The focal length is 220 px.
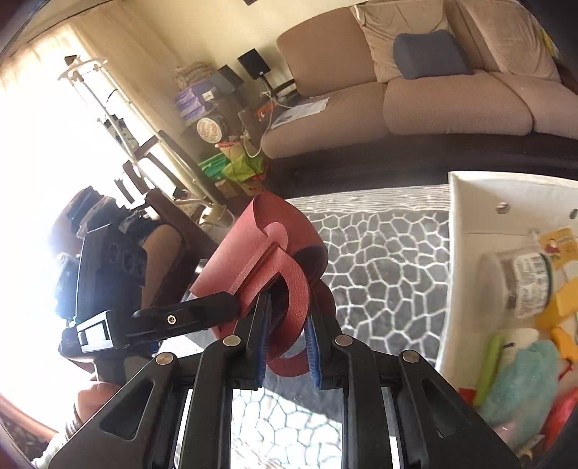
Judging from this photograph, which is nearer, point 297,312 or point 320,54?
point 297,312

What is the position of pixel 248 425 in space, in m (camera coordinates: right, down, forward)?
(-0.049, 0.257, 0.225)

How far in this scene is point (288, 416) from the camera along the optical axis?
0.707ft

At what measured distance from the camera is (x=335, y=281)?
32.1 centimetres

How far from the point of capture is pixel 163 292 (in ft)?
2.693

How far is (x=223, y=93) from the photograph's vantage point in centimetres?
136.6

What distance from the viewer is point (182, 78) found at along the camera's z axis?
50.58 inches

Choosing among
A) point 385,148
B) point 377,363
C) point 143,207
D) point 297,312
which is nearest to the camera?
point 377,363

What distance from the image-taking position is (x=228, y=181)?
146.0 centimetres

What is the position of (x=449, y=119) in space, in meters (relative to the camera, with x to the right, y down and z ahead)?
(0.556, -0.402, 0.509)

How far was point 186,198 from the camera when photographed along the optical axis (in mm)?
1330

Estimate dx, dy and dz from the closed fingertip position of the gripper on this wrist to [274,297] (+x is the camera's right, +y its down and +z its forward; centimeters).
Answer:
(-0.6, -0.6, -1.4)

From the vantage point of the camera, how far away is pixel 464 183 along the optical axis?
0.190 m

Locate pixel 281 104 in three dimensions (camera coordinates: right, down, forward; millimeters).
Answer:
(-15, -756, 1080)

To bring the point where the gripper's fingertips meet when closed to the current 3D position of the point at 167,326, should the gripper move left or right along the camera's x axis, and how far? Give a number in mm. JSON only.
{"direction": "left", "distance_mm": 57}

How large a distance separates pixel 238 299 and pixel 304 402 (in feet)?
0.675

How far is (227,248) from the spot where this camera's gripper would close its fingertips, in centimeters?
4.7

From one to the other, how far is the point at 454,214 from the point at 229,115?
5.464ft

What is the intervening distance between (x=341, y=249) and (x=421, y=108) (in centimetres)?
64.3

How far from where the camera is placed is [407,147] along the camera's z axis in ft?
2.229

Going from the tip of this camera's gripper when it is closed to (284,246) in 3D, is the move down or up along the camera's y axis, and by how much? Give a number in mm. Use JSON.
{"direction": "up", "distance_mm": 33}

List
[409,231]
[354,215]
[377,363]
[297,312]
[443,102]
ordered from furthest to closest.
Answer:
[443,102] > [354,215] > [409,231] > [297,312] > [377,363]

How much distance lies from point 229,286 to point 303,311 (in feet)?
0.149

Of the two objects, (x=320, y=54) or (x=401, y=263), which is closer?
(x=401, y=263)

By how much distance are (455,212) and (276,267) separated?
0.607 feet

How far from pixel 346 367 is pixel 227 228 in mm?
1226
